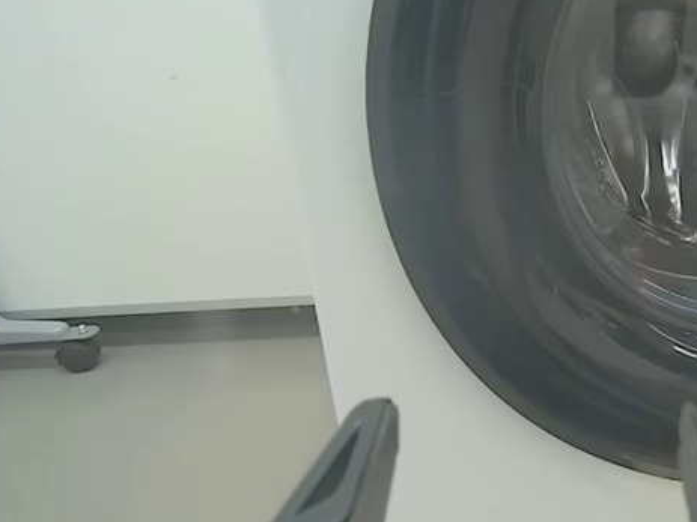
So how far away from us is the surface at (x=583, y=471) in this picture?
19.8 inches
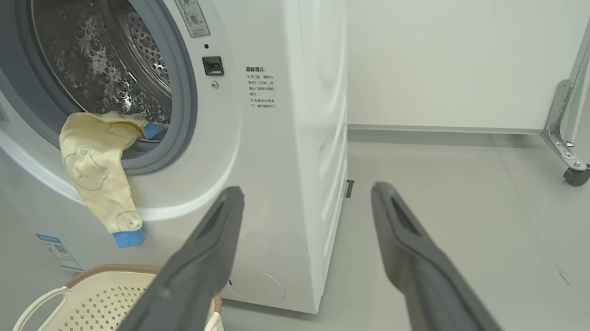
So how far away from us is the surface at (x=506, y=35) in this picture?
32.2 inches
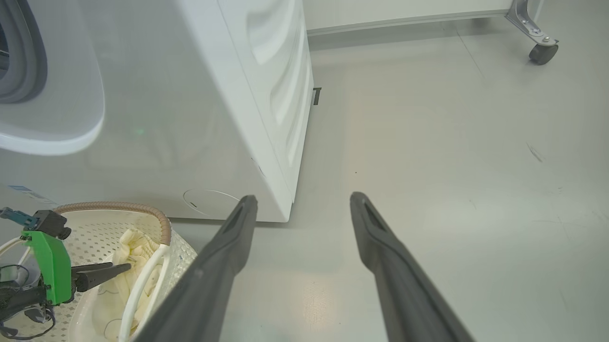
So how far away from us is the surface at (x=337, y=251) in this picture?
15.6 inches
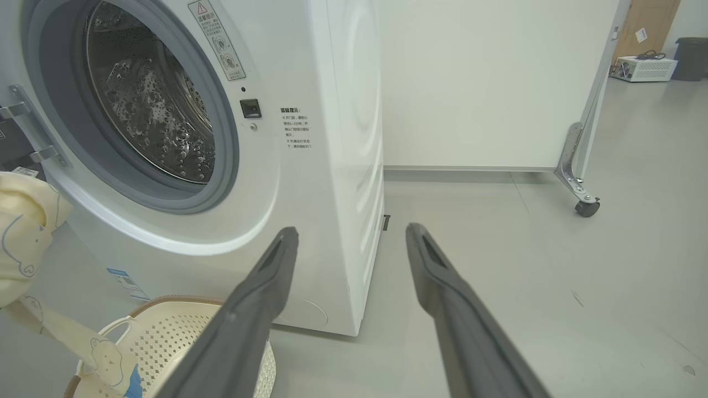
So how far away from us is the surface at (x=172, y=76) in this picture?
26.2 inches
